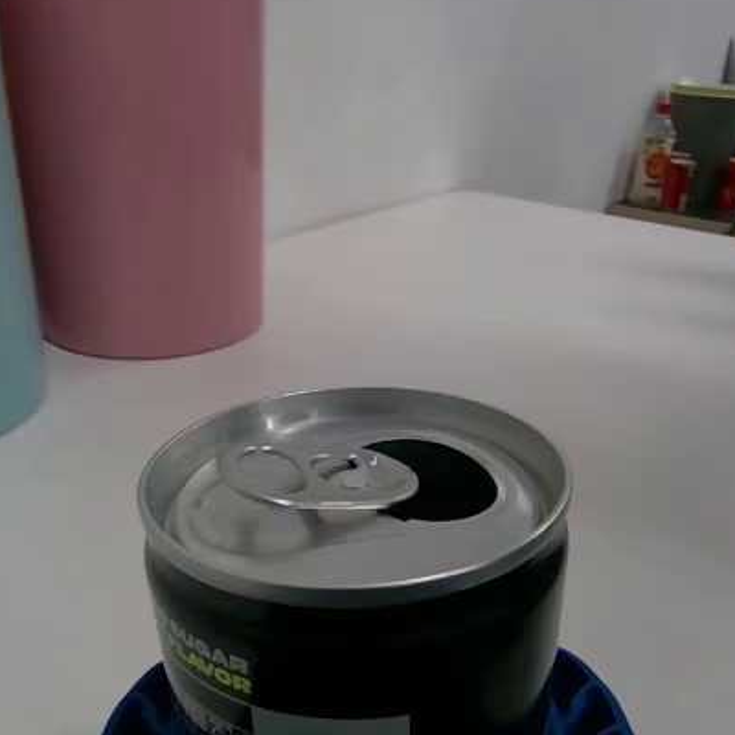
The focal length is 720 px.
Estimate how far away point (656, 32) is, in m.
1.415
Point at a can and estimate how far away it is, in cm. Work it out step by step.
Location: (678, 175)
Edges: (671, 212), (683, 154)
Span in pixels = sqrt((683 - 671)**2 + (212 - 154)**2) = 59 px
Physical span ~ 12.0 cm
Depth = focal length * physical span / span in pixels = 720 * 12.0 / 59 = 146.4 cm
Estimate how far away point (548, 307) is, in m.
0.570
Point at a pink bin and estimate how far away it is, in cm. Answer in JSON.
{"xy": [136, 101], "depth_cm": 37.5}
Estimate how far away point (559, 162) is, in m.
1.231
